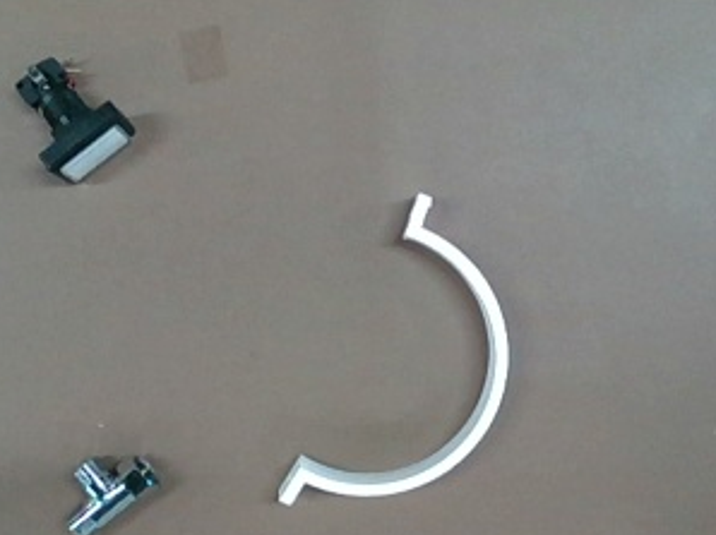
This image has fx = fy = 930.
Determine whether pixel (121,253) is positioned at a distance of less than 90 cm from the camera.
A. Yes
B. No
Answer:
A
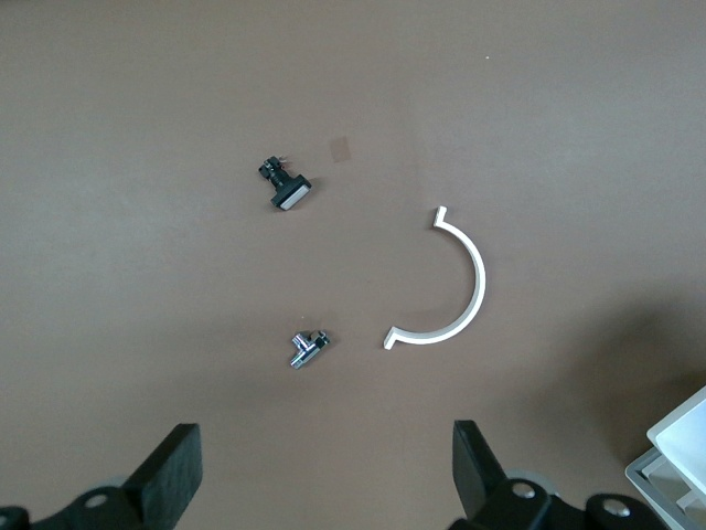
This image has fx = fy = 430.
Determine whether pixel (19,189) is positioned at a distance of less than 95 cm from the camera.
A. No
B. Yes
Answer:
B
